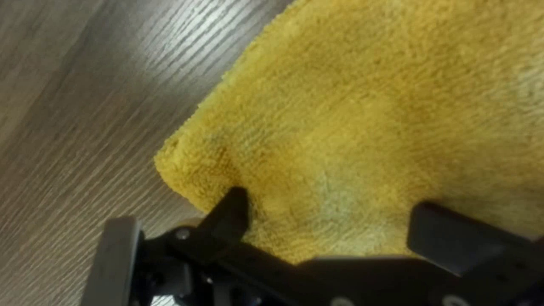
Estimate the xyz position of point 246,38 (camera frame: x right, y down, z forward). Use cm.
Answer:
(-1.1, -4.9, 13.4)

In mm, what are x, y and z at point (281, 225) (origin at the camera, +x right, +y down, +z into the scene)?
(4, 34, 149)

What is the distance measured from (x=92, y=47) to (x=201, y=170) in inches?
3.14

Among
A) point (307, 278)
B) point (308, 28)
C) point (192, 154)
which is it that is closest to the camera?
point (307, 278)

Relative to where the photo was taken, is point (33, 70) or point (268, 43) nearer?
point (268, 43)

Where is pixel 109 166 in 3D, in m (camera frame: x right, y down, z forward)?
(-0.089, 0.007, 0.171)

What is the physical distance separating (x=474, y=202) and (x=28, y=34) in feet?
0.73

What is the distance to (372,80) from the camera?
0.12 meters

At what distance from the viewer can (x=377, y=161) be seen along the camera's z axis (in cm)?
13.3

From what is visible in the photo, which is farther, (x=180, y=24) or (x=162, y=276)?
(x=180, y=24)

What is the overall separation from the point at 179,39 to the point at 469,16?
0.12m

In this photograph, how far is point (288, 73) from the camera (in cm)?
12.4

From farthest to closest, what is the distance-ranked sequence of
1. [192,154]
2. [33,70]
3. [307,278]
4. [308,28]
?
[33,70] → [192,154] → [308,28] → [307,278]

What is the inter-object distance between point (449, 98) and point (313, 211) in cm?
7.3

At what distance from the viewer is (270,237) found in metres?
0.15

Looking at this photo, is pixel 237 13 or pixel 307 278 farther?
pixel 237 13

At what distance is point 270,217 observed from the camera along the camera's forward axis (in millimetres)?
149

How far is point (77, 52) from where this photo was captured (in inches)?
5.98

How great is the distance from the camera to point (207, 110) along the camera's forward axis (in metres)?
0.14

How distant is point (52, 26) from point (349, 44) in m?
0.14

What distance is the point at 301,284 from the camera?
0.08 meters

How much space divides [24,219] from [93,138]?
3.31 inches

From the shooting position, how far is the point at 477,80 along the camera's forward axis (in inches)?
4.52
